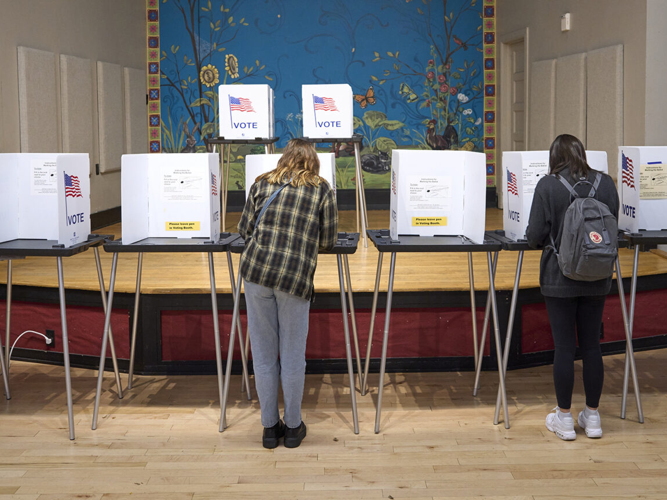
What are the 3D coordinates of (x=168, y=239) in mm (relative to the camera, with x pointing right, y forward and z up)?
(-726, 3288, 44)

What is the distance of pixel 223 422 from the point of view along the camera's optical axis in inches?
127

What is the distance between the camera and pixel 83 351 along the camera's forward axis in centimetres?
411

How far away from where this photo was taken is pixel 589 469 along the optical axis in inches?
110

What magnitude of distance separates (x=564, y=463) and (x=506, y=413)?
1.37 feet

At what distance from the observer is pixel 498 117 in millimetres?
8174

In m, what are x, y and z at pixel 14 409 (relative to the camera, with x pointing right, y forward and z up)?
(-1.50, 3.52, -0.75)

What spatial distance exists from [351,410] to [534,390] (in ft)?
3.14

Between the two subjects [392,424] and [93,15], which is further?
[93,15]

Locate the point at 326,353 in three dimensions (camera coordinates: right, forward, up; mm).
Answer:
(-39, 4019, -553)

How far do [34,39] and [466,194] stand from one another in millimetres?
3833

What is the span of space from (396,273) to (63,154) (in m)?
2.10

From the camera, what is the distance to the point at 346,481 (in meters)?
2.70

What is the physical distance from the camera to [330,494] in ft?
8.52

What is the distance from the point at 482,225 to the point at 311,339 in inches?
49.0

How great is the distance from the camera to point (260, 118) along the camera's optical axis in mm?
5753

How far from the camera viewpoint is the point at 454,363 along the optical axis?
13.3 feet

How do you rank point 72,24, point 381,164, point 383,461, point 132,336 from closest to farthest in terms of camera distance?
point 383,461, point 132,336, point 72,24, point 381,164

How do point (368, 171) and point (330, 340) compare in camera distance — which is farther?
point (368, 171)

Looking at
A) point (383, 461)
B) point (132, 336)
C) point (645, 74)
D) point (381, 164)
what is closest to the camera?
point (383, 461)

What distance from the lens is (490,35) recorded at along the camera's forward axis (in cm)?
809

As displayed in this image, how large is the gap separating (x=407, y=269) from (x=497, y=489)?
213cm

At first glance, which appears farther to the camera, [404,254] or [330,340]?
[404,254]
